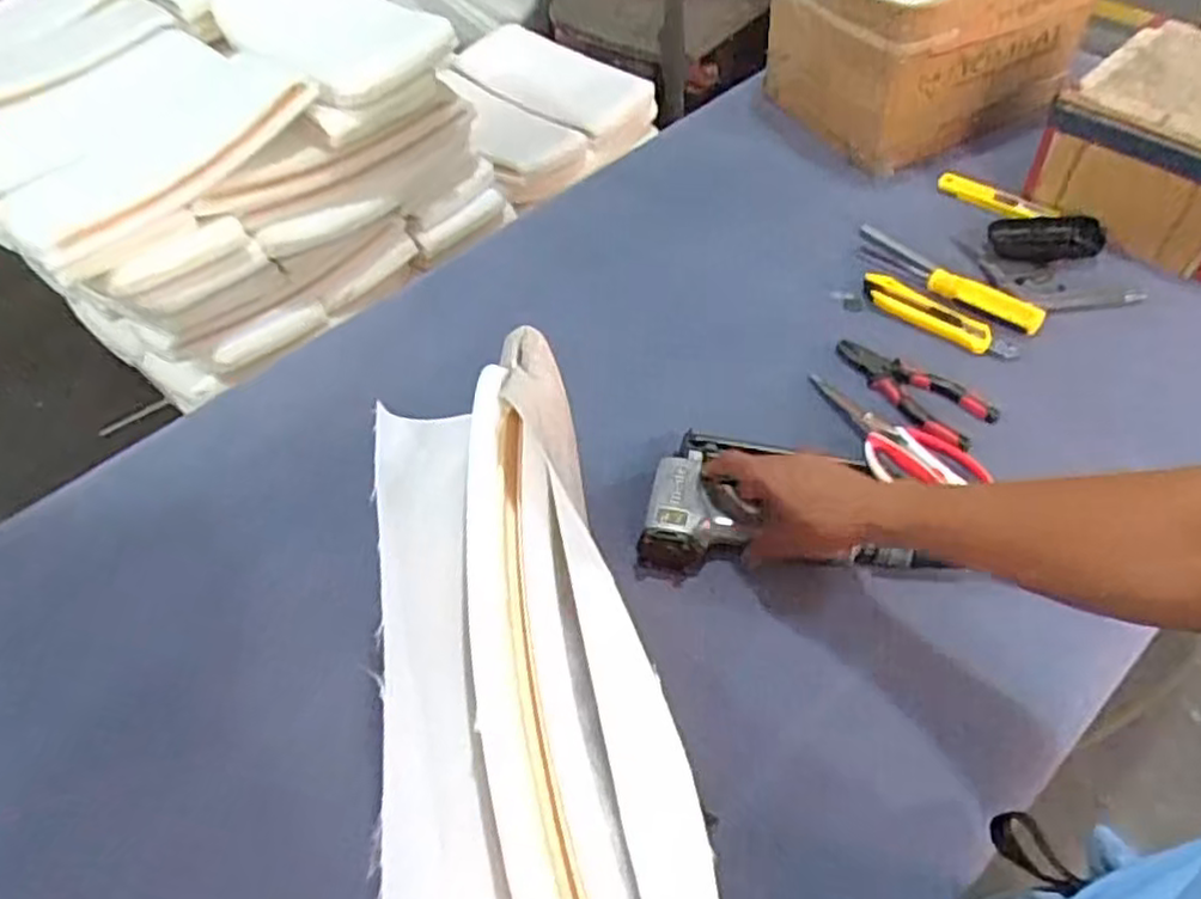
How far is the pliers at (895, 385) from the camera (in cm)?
76.7
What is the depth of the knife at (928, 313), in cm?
82.7
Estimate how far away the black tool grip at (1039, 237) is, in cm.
87.6
